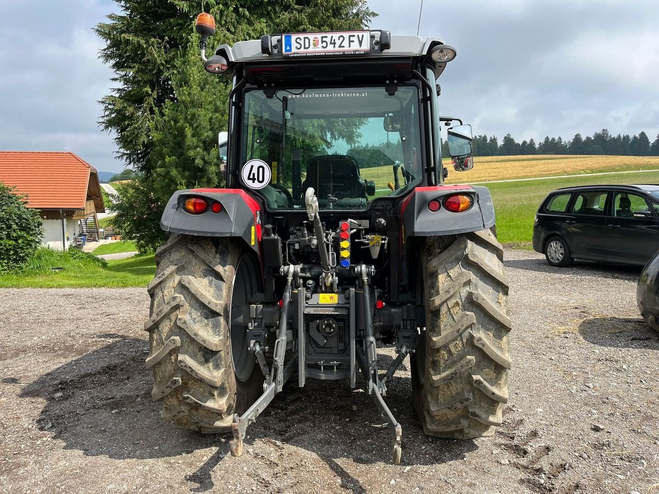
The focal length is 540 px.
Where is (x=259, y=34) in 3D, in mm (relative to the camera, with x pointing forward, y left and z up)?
(21016, 2727, 8287)

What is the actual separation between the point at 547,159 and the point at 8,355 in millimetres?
74143

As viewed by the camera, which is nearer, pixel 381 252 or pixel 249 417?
pixel 249 417

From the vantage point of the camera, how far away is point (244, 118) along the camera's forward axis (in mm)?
3957

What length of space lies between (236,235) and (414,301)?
1.34 meters

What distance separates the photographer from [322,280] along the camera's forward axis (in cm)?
347

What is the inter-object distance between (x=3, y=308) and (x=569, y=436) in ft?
29.6

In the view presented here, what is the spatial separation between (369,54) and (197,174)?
1367cm

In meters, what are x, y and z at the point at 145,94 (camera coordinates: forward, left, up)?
(21.42, 7.31, 6.07)

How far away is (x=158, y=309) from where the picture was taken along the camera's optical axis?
10.5ft

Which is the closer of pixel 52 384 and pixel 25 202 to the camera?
pixel 52 384

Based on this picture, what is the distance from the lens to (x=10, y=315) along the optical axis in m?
8.55

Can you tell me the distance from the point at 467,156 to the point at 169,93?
19896mm

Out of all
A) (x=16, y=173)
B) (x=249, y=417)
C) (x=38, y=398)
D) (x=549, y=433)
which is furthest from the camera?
(x=16, y=173)

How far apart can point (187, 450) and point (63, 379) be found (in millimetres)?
2351

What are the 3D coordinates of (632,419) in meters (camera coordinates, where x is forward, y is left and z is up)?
(3.91, -2.20, -1.25)

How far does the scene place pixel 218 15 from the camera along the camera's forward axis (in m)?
20.4

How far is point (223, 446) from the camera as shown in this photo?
3.42 meters

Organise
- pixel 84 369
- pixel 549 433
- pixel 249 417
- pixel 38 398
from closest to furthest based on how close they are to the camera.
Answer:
pixel 249 417 < pixel 549 433 < pixel 38 398 < pixel 84 369

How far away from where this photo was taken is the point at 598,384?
15.4 ft

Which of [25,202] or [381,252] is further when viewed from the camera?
[25,202]

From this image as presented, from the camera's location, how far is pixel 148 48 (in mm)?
20672

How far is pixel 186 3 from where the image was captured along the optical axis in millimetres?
20281
